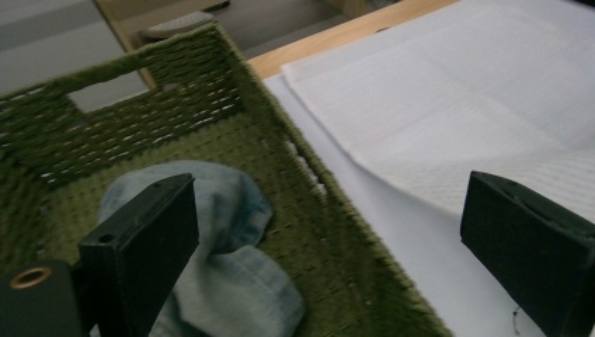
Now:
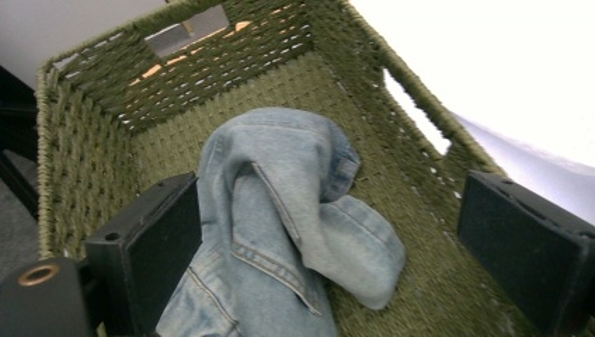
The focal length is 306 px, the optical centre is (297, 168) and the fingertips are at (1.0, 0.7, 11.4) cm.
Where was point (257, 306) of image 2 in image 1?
out of view
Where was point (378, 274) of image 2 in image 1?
[267, 328]
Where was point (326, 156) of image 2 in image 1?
[228, 206]
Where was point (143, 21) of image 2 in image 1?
[65, 79]
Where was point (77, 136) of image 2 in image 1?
out of view
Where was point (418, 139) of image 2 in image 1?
[311, 188]
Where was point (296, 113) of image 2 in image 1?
[209, 165]
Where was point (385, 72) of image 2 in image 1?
[279, 126]
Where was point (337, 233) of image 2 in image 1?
[232, 285]
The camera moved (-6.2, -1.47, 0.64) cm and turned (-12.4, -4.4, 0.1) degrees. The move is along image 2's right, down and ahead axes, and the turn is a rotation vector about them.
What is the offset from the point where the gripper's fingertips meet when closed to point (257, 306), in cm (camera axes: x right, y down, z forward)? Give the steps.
In image 1: out of view, so can't triangulate
Estimated depth ≈ 19.2 cm
Right of the camera = (x - centre x) · depth / focal length = (257 - 297) · 19.2 / 306 = -2.5 cm
Down from the camera = (y - centre y) · depth / focal length = (306 - 168) · 19.2 / 306 = 8.7 cm
From the fingertips = (right, down, depth) - fingertips = (-2.5, 8.7, 19.2) - (1.0, 0.7, 11.4) = (-3.5, 8.0, 7.8) cm
Between the fingers? no
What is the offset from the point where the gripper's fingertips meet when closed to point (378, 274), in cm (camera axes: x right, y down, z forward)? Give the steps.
In image 1: (267, 328)
Lens distortion: small
With the camera's turn undone = (267, 328) rotated by (12.4, 4.4, -0.1) degrees = (292, 251)
Shift in x = 292 - 378 = -86 px
Pixels from centre = 292 - 297 = -5 px
Depth = (focal length · move right - pixels from centre · move ahead) / shift = (306 · (-6.2) - (-5) · 0.64) / (-86) = (-1897.2 - (-3.2)) / (-86) = -1894 / (-86) = 22.0 cm
Right of the camera = (x - centre x) · depth / focal length = (378 - 297) · 22.0 / 306 = 5.8 cm
Down from the camera = (y - centre y) · depth / focal length = (274 - 168) · 22.0 / 306 = 7.6 cm
From the fingertips = (right, down, depth) - fingertips = (5.8, 7.6, 22.0) - (1.0, 0.7, 11.4) = (4.8, 6.9, 10.6) cm
Between the fingers? no
